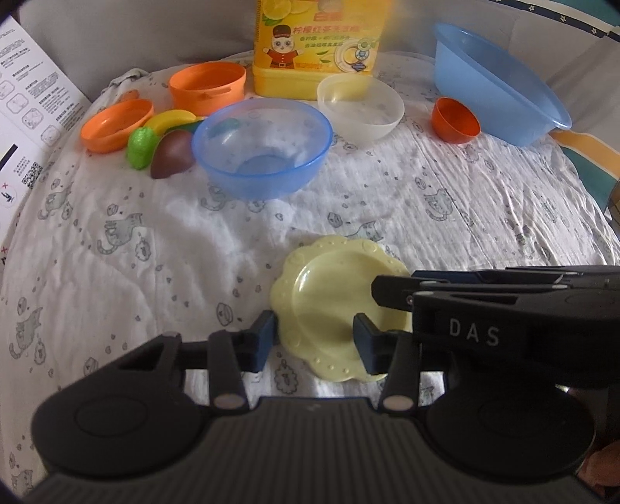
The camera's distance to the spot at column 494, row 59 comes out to 38.3 centimeters.
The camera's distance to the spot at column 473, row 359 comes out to 7.7 centimeters.
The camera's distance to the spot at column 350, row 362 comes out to 15.1 centimeters.
